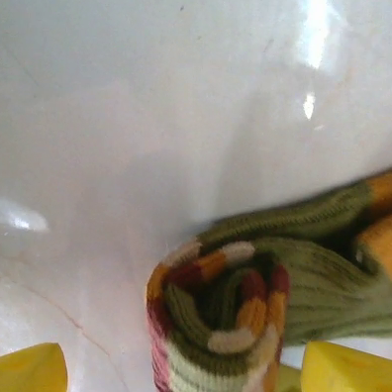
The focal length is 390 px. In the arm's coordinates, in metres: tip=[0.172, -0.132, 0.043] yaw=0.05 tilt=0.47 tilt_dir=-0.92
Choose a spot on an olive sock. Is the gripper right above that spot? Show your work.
Olive sock: at (275, 297)
Spot straight below the gripper: (174, 334)
Offset right in the picture: about 0.026 m
Offset up in the picture: about 0.008 m
Picture right, in the arm's axes = (cos(yaw), sin(yaw)) = (cos(0.05), sin(0.05)) = (0.999, 0.050)
Picture up, in the arm's axes = (-sin(yaw), cos(yaw)) = (-0.050, 0.999)
Move = offset right * picture right + offset up * picture up = 0.026 * (0.999, 0.050) + 0.008 * (-0.050, 0.999) = (0.026, 0.009) m
Goal = tip + move = (0.172, -0.132) + (0.026, 0.009) = (0.198, -0.123) m
Distance to move = sqrt(0.026^2 + 0.009^2) = 0.028 m
Lined up (within 0.02 m)? 0.028 >= 0.02, so no
